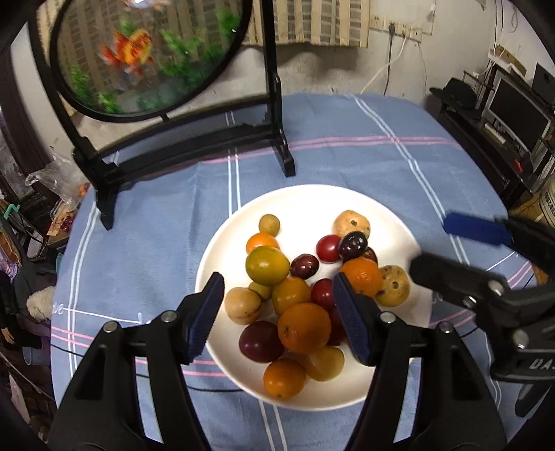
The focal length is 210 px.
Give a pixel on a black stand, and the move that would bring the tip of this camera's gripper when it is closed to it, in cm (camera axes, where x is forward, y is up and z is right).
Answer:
(278, 115), offset (17.3, 19.8, 0.1)

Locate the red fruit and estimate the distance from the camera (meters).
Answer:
[328, 248], 0.222 meters

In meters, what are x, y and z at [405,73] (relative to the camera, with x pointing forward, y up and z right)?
(0.764, 0.765, 0.672)

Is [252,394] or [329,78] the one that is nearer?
[252,394]

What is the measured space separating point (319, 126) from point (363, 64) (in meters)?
0.742

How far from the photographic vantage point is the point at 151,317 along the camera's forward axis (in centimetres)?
20.4

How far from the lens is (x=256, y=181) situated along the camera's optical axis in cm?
32.7

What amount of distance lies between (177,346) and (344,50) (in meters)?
1.082

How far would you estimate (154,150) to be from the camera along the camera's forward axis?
303mm

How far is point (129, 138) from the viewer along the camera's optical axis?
260mm

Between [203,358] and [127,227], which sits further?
[127,227]

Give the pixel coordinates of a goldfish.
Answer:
(130, 50)

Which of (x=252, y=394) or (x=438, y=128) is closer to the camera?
(x=252, y=394)

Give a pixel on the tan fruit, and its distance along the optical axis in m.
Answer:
(352,224), 0.234 m

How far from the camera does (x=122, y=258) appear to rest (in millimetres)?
255

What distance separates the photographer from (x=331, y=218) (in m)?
0.262

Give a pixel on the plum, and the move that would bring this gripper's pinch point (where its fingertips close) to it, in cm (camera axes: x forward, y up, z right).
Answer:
[260,342], offset (3.0, -7.0, -1.4)

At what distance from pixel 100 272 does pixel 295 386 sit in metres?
0.316

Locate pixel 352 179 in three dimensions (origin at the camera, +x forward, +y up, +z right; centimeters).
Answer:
(30.8, 6.1, 11.6)

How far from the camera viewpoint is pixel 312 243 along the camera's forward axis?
0.825 ft

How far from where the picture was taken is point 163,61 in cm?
19.3

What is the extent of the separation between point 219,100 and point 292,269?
3.023 feet

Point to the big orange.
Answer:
[304,328]
